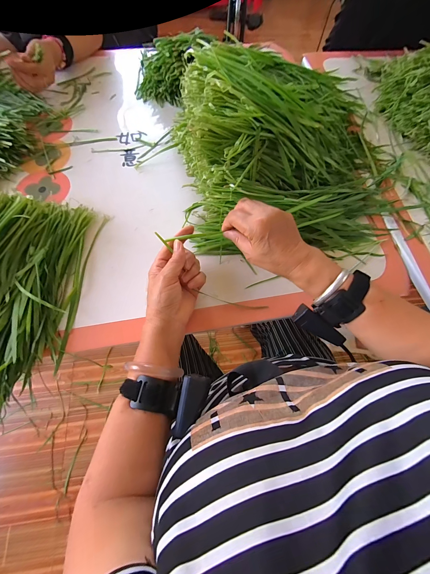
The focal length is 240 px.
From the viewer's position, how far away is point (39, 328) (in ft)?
1.12

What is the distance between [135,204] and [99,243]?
0.11 meters

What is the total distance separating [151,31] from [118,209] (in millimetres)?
2139

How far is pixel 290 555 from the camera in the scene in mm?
133

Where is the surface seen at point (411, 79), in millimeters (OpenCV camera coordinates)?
(429, -453, 535)

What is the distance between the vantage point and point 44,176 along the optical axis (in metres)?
0.47

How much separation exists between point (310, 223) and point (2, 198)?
476 millimetres

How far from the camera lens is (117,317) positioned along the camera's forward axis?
39.4 cm

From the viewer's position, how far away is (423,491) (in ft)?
0.47

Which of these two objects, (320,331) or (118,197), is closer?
(320,331)

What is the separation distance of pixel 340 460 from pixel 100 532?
20.3 cm

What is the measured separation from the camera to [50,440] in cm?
89.1

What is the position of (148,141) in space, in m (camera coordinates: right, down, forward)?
(-0.142, -0.310, 0.522)

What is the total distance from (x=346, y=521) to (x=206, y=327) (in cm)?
25.6

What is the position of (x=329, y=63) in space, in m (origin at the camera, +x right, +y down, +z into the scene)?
(0.315, -0.613, 0.672)

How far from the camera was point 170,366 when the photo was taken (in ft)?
1.01

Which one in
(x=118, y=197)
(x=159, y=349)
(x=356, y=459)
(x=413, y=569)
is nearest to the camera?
(x=413, y=569)

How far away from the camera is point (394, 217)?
1.512ft

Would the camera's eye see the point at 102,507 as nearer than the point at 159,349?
Yes

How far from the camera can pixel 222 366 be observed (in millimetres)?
1006

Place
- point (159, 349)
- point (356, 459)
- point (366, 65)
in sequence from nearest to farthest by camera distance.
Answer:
point (356, 459)
point (159, 349)
point (366, 65)

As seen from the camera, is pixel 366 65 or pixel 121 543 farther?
pixel 366 65
